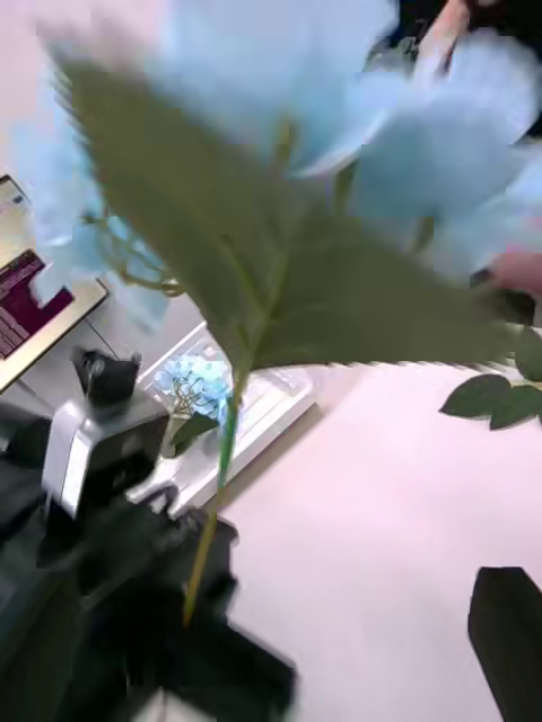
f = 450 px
The distance between the camera and the bench at (374,530) comes out to 43 cm.
In camera coordinates, the spot at pixel (325,656) has a depth of 37 cm.
Between the spot at pixel (84,452) and the spot at pixel (356,538), the lens is nearest to the spot at pixel (84,452).
A straight line from the spot at pixel (268,694) to the bench at (374,530) would be 28 cm long.
From where the picture was taken, the spot at pixel (50,341) is about 195 cm away.
